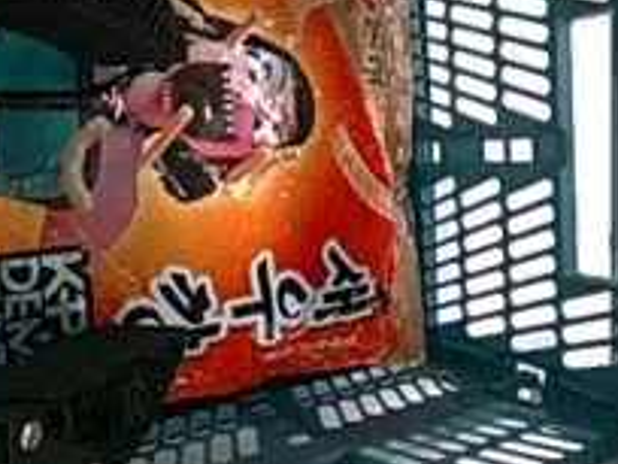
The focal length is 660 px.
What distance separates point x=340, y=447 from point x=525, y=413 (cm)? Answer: 6.3 cm
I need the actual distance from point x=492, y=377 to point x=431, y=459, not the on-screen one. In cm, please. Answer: 6.6 cm
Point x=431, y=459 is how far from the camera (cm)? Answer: 19.4 cm
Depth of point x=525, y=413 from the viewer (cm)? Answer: 21.8 cm
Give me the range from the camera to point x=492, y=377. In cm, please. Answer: 24.9 cm
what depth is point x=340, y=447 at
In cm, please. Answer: 21.2 cm
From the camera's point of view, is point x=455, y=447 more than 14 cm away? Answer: yes
